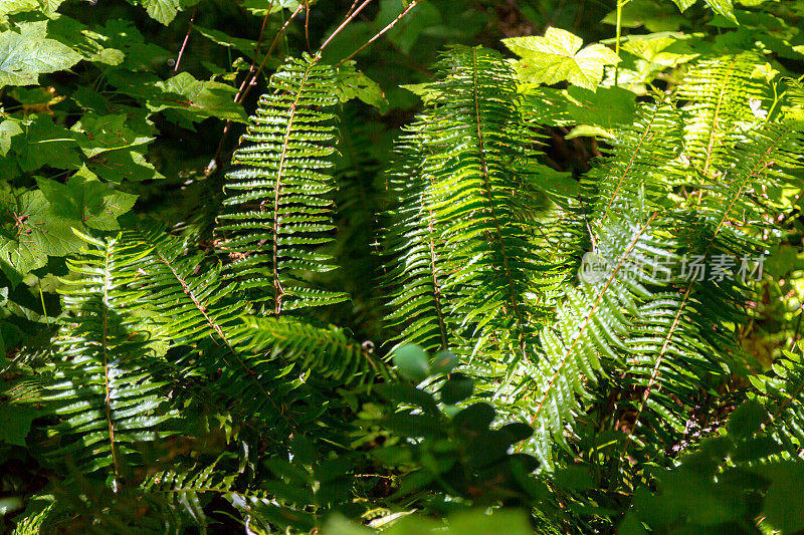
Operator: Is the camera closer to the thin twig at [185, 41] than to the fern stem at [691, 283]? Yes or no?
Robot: No
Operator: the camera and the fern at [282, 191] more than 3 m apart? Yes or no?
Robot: No
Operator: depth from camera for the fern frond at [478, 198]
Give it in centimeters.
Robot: The fern frond at [478, 198] sits about 119.7 cm away.
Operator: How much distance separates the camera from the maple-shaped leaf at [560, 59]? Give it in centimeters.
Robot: Roughly 167.1 cm.
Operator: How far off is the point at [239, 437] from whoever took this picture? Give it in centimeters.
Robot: I'd estimate 117.9 cm.
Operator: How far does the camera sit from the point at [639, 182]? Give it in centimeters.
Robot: Around 126.1 cm.
